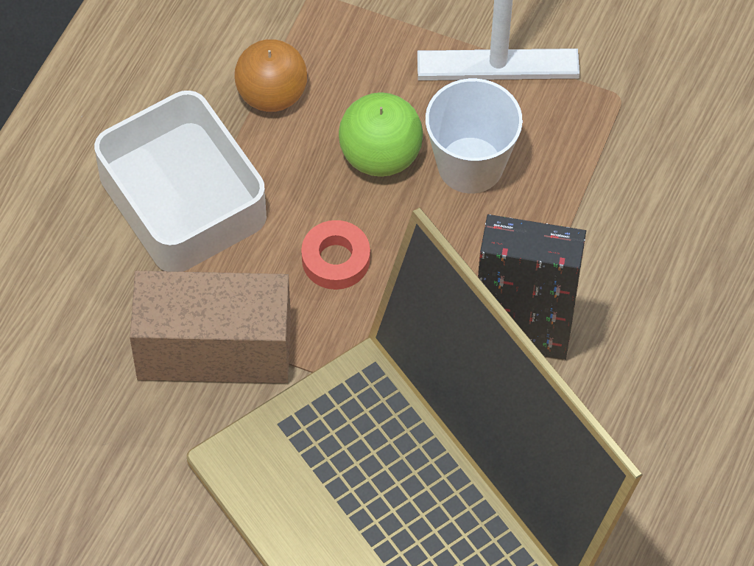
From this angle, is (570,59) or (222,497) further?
(570,59)

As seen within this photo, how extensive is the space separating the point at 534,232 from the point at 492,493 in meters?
0.24

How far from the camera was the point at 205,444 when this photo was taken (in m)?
2.33

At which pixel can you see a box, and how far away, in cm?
(534, 277), 225.9 cm

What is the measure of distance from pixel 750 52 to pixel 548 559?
596mm

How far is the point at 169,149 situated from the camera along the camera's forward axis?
2.49 meters

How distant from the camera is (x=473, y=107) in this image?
8.078ft

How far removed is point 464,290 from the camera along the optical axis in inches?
87.17

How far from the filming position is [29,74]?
10.946ft

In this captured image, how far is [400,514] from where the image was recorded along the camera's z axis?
229.5 centimetres

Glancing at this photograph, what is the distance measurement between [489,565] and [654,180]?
44.4cm

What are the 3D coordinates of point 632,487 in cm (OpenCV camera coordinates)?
(21.3, 17.0, 212.5)

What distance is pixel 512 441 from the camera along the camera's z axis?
7.365 feet

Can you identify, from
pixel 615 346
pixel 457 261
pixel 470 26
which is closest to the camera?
pixel 457 261

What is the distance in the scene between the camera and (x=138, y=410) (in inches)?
92.94

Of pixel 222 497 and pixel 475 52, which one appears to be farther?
pixel 475 52

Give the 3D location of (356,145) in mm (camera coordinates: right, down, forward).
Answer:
(-19, -131, 2428)

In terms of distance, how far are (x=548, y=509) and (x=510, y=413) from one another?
0.09 m

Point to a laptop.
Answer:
(423, 441)
